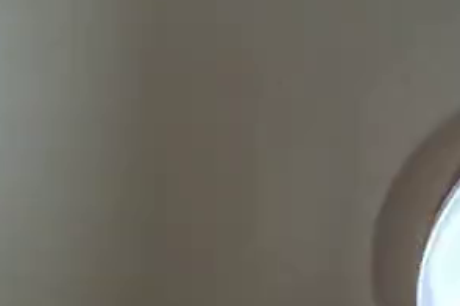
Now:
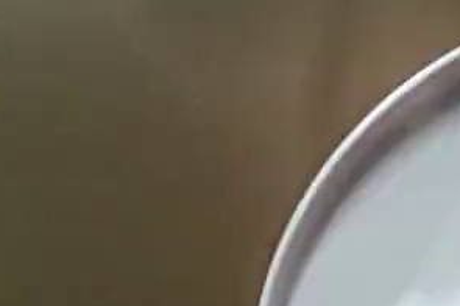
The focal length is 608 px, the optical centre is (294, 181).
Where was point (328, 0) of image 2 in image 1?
out of view
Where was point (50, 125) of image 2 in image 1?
[349, 160]
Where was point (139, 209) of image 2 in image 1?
[387, 195]
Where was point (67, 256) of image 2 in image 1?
[354, 220]
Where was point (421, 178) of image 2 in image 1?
out of view
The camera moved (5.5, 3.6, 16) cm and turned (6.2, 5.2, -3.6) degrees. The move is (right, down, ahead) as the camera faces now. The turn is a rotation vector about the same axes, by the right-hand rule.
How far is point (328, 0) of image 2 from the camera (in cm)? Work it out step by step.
In image 1: out of view, so can't triangulate
Depth ~ 14.2 cm
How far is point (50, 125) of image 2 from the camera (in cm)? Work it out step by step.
In image 1: (349, 160)
Lens distortion: small
With the camera's turn undone = (349, 160) rotated by (-6.2, -5.2, 3.6) degrees = (293, 228)
Parallax in x = 293 - 50 = 243 px
Pixels from centre = 293 - 294 = -1 px
Depth = (focal length * move right - pixels from centre * move ahead) / parallax = (608 * 5.5 - (-1) * 16) / 243 = (3344 - (-16)) / 243 = 3360 / 243 = 13.8 cm
